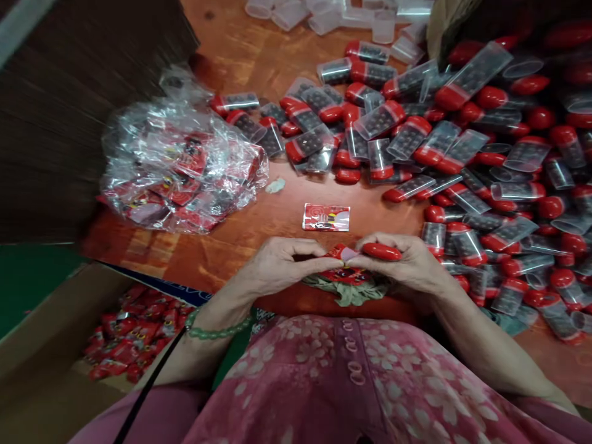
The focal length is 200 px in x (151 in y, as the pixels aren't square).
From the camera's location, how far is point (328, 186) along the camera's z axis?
30.7 centimetres

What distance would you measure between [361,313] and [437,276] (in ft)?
0.538

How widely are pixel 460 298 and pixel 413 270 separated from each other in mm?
73

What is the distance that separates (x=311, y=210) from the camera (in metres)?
0.303

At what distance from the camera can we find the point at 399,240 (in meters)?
0.192

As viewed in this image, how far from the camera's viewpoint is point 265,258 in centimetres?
20.0

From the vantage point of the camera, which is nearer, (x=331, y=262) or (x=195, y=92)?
(x=331, y=262)

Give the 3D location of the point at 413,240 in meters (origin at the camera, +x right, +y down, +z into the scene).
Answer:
(0.120, 0.025, 0.188)

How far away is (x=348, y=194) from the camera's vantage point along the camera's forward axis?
0.992ft

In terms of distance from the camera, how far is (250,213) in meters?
0.311

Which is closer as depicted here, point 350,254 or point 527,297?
point 350,254

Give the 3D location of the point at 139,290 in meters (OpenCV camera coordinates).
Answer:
(-0.444, 0.261, 0.629)

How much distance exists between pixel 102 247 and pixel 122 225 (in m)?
0.055

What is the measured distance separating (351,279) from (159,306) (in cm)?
63.4

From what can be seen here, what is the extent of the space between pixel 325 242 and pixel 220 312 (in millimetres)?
173

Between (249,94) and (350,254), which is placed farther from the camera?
(249,94)

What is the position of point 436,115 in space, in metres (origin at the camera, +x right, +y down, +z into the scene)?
(0.179, -0.179, 0.233)

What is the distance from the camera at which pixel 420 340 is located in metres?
0.212

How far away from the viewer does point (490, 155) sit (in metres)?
0.245

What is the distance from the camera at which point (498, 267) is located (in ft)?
0.897

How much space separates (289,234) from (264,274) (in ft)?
0.413
